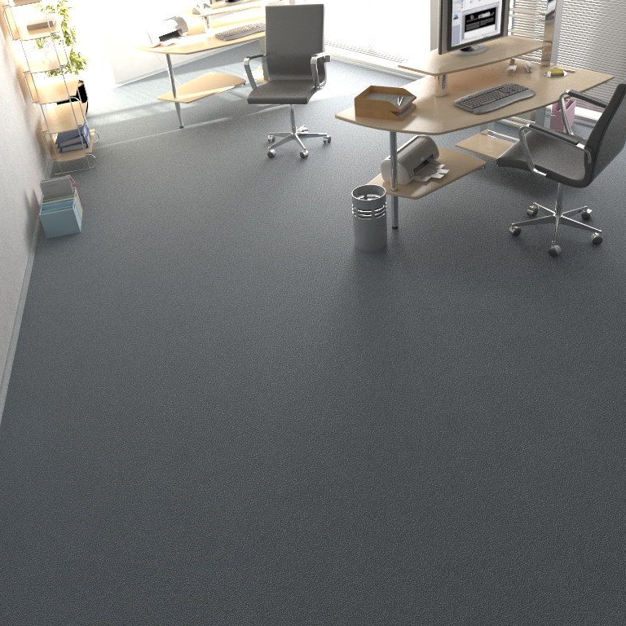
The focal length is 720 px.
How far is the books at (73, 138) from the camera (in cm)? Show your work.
Endpoints: (55, 143), (90, 135)
Real size: about 31.7 cm
Apparent size = sqrt((90 - 55)^2 + (143 - 135)^2) = 36 px
Depth = focal length * real size / apparent size = 720 * 31.7 / 36 = 634.0 cm
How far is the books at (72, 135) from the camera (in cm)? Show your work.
Endpoints: (56, 146), (90, 133)
Real size: about 30.9 cm
Apparent size = sqrt((90 - 56)^2 + (146 - 133)^2) = 36 px
Depth = focal length * real size / apparent size = 720 * 30.9 / 36 = 618.0 cm
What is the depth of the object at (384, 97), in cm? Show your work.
Endpoints: (356, 96), (413, 101)
Real size: about 34.9 cm
Apparent size = sqrt((413 - 356)^2 + (101 - 96)^2) = 57 px
Depth = focal length * real size / apparent size = 720 * 34.9 / 57 = 440.8 cm
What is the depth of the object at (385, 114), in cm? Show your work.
Endpoints: (354, 112), (414, 108)
Real size: about 37.3 cm
Apparent size = sqrt((414 - 354)^2 + (112 - 108)^2) = 60 px
Depth = focal length * real size / apparent size = 720 * 37.3 / 60 = 447.6 cm
